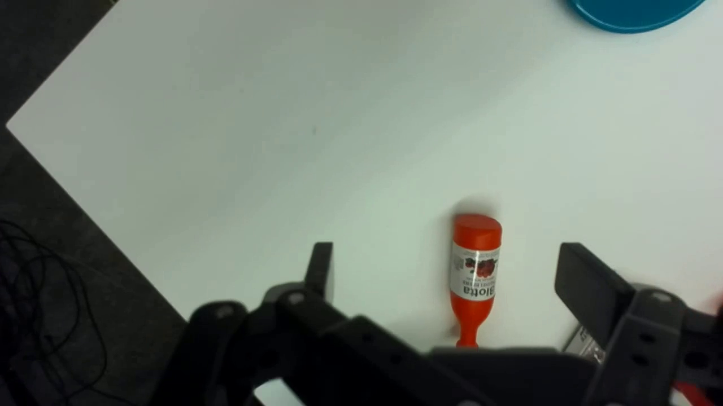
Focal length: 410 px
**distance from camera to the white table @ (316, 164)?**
31.3 centimeters.

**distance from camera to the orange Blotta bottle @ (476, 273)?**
30.2 centimeters.

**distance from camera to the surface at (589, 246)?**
31.1 centimeters.

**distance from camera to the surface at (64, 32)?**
110.4 centimeters.

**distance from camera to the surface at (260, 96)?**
30.0 centimeters.

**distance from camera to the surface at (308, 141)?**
30.7 centimeters.

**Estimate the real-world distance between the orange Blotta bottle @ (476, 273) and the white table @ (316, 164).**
14.4 centimeters.

